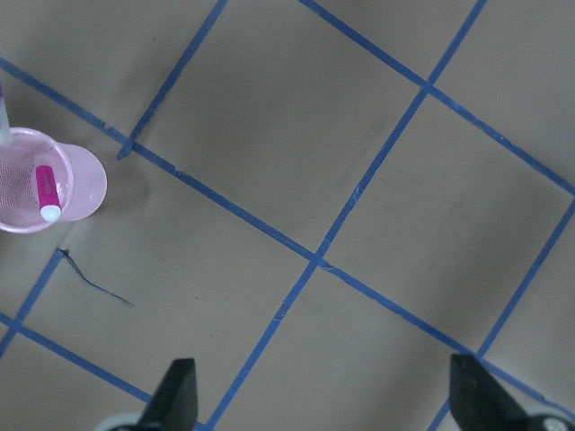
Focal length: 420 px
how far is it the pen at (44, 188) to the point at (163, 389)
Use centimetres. ~31.6 centimetres.
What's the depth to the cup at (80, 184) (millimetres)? ~387 millimetres.
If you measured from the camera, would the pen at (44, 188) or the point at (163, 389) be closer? The point at (163, 389).
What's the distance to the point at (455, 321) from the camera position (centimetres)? ~50.9 centimetres.
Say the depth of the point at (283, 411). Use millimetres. ~498 millimetres.
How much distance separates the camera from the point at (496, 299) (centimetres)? ~51.2 centimetres.
